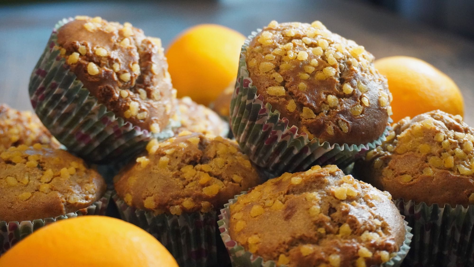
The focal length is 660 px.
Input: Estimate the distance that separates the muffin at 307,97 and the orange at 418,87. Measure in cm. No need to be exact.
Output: 10 cm
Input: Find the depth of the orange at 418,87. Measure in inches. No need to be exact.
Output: 14 in
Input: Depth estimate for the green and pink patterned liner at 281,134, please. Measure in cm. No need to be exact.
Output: 30 cm
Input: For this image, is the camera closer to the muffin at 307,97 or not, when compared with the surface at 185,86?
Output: Yep
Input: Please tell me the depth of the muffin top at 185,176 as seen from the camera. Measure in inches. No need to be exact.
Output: 12 in
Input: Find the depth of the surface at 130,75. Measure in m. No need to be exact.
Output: 0.31 m
